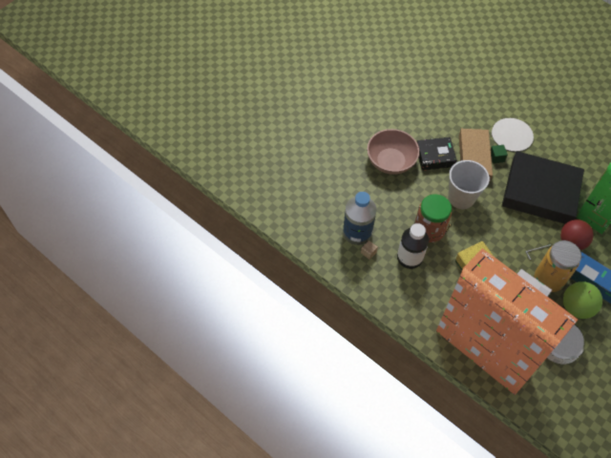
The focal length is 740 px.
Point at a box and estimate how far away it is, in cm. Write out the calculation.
Location: (502, 322)
Opposite edges: (456, 284), (546, 357)
Apparent size = √((546 − 456)² + (357 − 284)²) = 116 px
Real size ≈ 19.4 cm
Depth = focal length × real size / apparent size = 740 × 19.4 / 116 = 123.8 cm
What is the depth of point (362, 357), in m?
1.112
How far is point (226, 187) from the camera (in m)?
1.677
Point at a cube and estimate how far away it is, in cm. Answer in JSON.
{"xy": [498, 154], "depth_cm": 169.8}
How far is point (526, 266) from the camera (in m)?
1.586
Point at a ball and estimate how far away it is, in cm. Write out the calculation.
Location: (578, 234)
Opposite edges: (564, 226), (592, 240)
Apparent size = √((592 − 564)² + (240 − 226)²) = 31 px
Real size ≈ 6.4 cm
Depth = focal length × real size / apparent size = 740 × 6.4 / 31 = 152.8 cm
